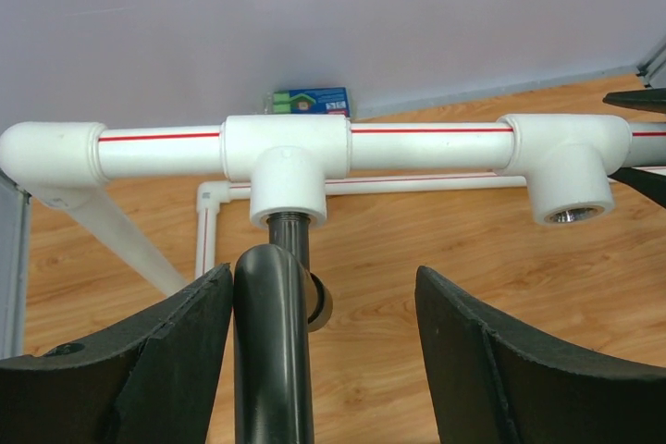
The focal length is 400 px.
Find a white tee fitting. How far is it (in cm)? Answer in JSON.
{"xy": [571, 147], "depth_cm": 20.3}
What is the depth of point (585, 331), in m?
0.56
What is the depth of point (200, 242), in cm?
56.8
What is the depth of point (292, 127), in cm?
19.8
